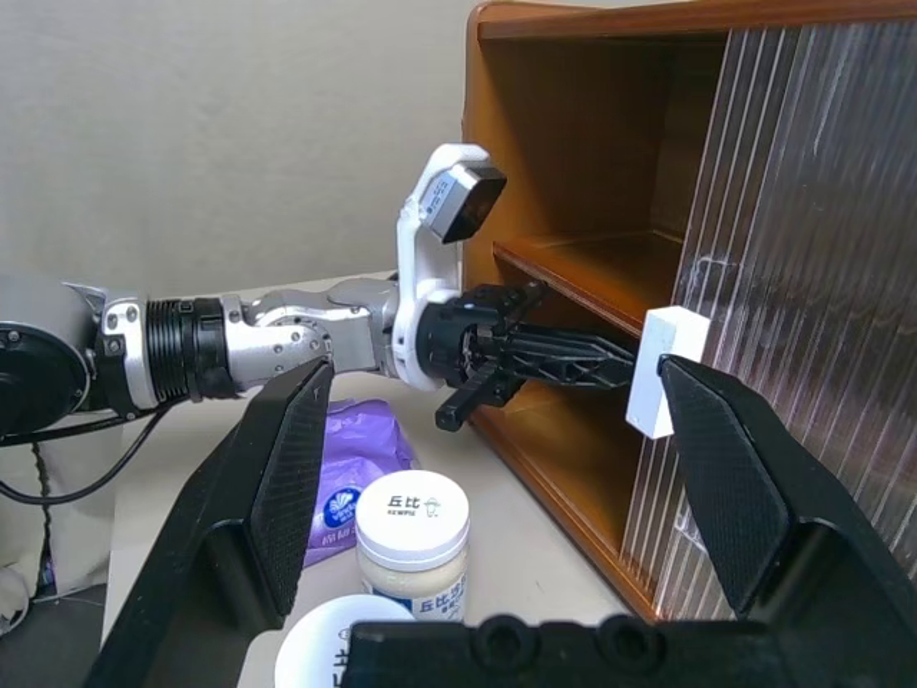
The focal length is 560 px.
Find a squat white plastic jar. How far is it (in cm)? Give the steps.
Pixel: (411, 512)
Opposite edges: (357, 545), (467, 545)
Span in pixels = 467 − 357 = 110 px
Real span ≈ 4.9 cm
Depth = focal length × real span ÷ span in pixels = 560 × 4.9 ÷ 110 = 24.9 cm
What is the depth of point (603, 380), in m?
0.27
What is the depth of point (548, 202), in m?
0.40
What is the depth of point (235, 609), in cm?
7.1
